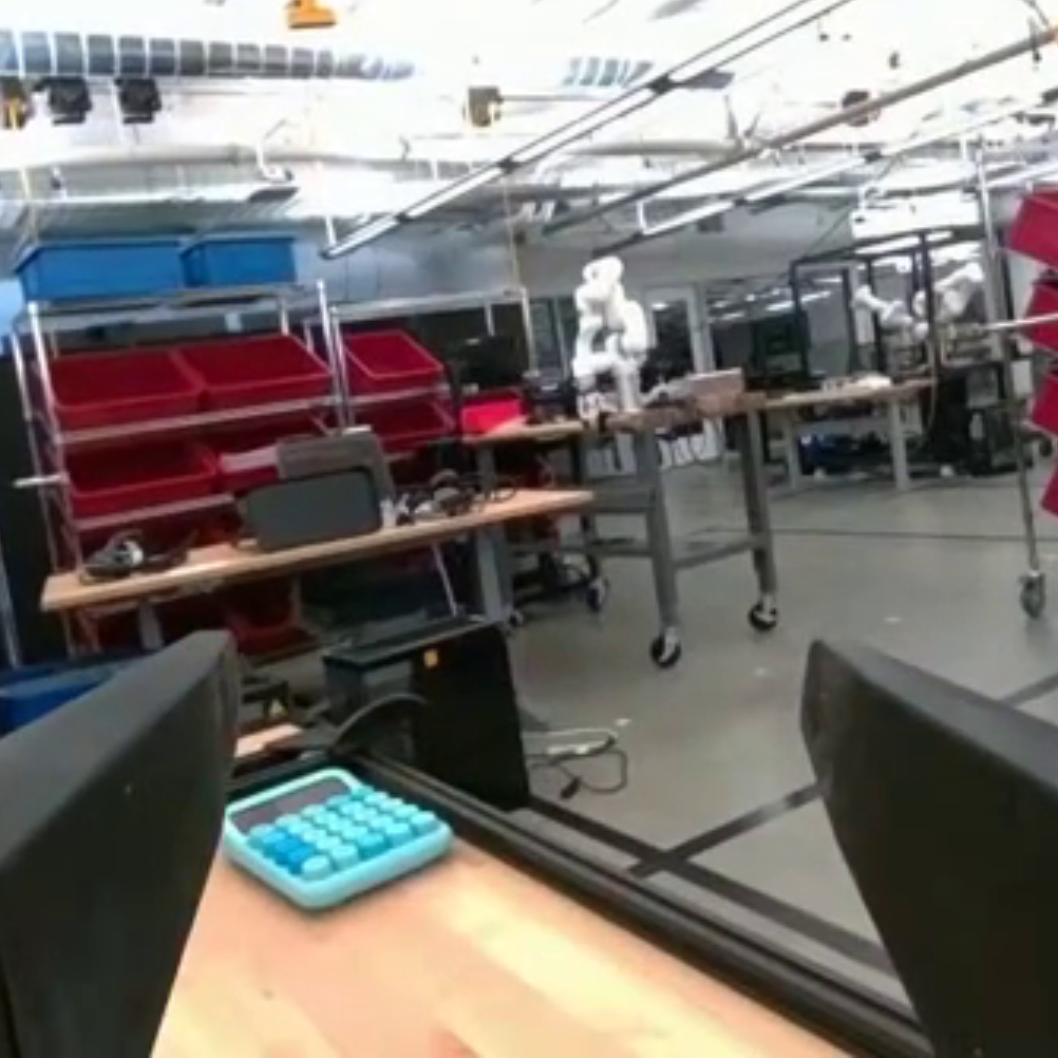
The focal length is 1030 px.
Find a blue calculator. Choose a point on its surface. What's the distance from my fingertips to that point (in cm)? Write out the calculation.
Where the fingertips would meet: pixel (530, 667), depth ≈ 10.9 cm
Blue calculator: pixel (324, 834), depth ≈ 64.4 cm
Forward = object depth - fingertip depth = 64.4 - 10.9 = 53.5 cm
Right of the fingertips ≈ -7.7 cm
Down from the fingertips ≈ 19.6 cm
Total distance = √(forward² + right² + down²) = √(53.5² + (-7.7)² + 19.6²) = 57.5 cm
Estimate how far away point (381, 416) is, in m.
3.972
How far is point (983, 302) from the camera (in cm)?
582.9
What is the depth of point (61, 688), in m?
2.843
